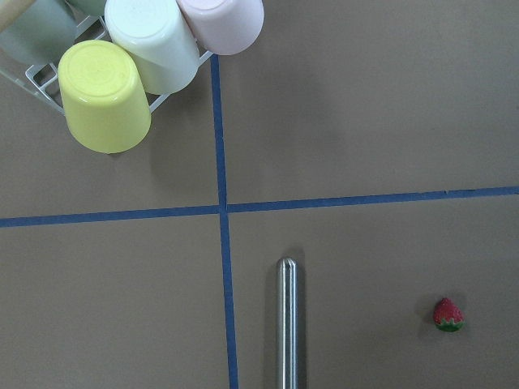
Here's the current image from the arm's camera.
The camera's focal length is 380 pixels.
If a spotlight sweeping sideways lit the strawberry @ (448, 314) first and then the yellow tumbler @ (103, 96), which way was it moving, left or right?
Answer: Left.
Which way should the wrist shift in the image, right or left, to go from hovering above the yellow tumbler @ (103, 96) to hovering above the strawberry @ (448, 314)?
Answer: Right.
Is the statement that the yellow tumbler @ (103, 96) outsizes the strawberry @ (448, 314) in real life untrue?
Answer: No.
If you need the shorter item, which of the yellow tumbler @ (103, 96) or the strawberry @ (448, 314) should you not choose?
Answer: The yellow tumbler.
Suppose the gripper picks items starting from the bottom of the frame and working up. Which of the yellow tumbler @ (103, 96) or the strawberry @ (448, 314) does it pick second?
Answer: The yellow tumbler.
